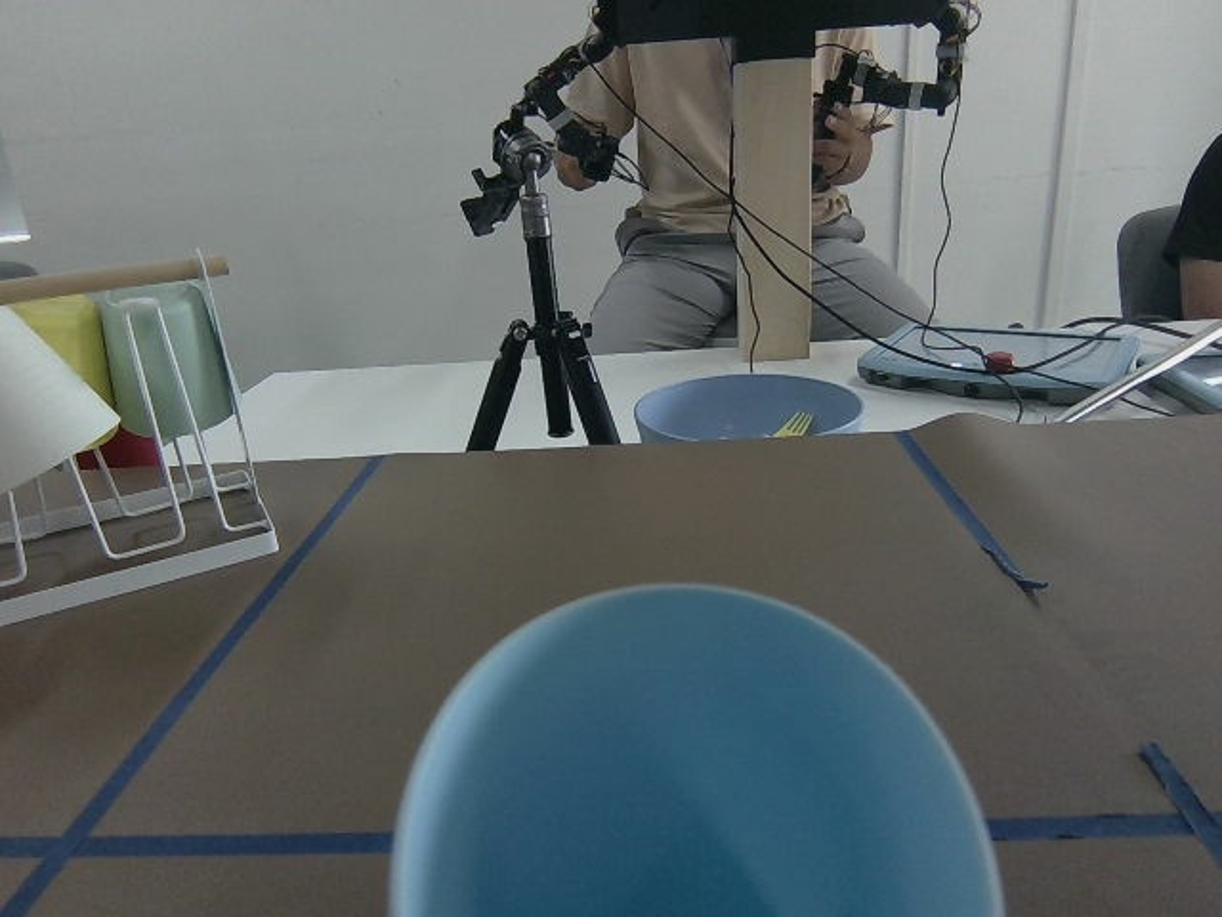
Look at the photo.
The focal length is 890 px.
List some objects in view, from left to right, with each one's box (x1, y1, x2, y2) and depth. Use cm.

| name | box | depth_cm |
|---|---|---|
| black tripod | [462, 122, 619, 451] | 72.0 |
| blue bowl | [634, 374, 863, 443] | 84.0 |
| yellow fork | [771, 411, 813, 437] | 81.0 |
| gray chair | [1117, 204, 1182, 321] | 152.6 |

